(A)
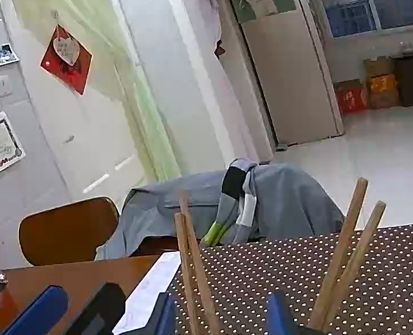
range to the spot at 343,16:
4.01 m
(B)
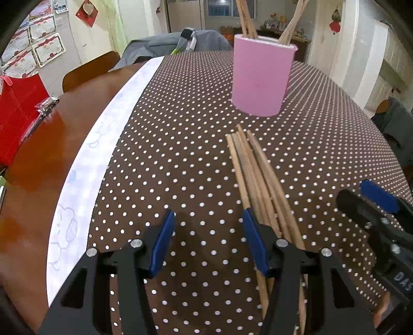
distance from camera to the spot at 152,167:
0.16 m
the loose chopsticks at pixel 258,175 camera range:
0.15 m
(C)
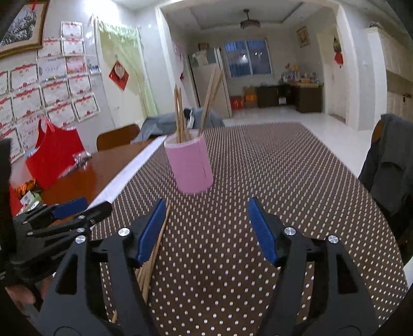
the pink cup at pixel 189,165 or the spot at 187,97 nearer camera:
the pink cup at pixel 189,165
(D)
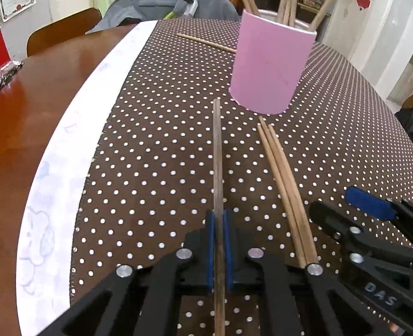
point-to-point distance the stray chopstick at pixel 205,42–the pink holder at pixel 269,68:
0.22 m
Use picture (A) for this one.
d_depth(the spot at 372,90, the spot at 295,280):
3.58 m
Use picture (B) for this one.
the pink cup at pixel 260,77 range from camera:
0.16 m
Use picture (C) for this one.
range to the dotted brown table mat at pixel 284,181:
0.30 m
